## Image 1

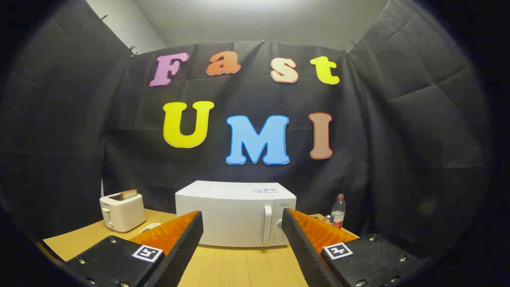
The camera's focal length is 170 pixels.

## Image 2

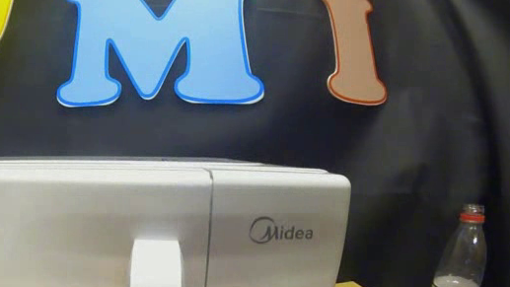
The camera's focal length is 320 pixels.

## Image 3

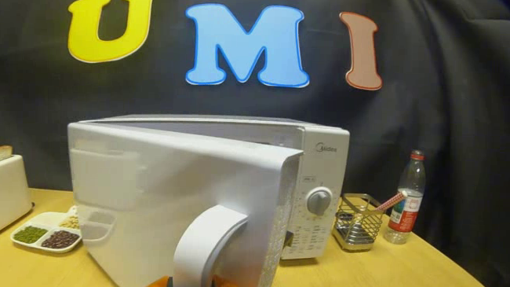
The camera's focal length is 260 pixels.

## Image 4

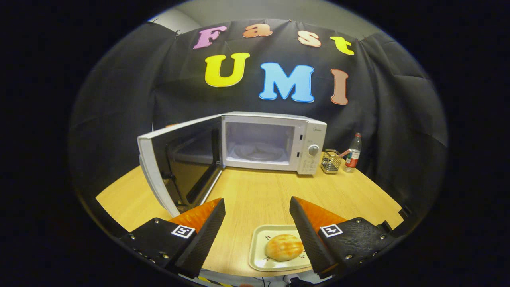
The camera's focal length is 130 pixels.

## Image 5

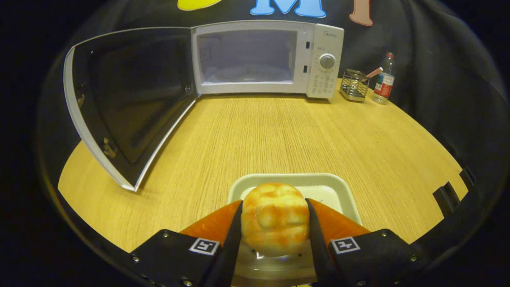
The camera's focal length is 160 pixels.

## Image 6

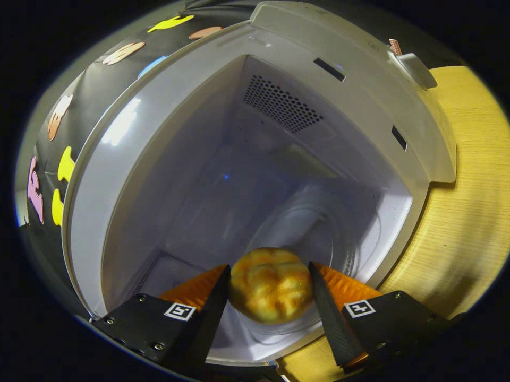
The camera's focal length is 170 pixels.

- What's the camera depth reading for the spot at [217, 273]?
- 4.2 in
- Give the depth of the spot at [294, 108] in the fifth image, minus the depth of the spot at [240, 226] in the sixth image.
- 4.0 in
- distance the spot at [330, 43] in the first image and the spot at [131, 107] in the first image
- 96.9 in
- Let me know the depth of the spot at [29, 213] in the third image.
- 16.7 in
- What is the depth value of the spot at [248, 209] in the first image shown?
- 19.2 in
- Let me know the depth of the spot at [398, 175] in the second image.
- 22.4 in
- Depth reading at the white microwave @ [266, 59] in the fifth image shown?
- 14.0 in
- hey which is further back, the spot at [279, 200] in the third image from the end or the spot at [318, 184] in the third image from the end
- the spot at [318, 184] in the third image from the end
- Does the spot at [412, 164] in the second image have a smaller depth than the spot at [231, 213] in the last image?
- no
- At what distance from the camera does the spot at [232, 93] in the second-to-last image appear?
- 18.0 in
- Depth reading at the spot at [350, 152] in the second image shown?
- 21.8 in
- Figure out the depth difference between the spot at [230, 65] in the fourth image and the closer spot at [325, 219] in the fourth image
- 23.2 in
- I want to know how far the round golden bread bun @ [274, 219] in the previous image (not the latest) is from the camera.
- 4.1 in
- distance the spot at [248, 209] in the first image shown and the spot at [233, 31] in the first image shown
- 92.1 in
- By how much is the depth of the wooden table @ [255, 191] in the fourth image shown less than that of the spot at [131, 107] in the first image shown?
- 18.2 in
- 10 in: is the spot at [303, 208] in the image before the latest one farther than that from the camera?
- no
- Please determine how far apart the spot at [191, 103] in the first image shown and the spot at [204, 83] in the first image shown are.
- 6.6 in
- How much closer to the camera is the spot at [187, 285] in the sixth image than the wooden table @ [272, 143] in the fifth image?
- 7.5 in
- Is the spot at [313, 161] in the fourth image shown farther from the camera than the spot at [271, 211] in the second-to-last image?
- yes
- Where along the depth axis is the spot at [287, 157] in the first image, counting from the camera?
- 34.8 in
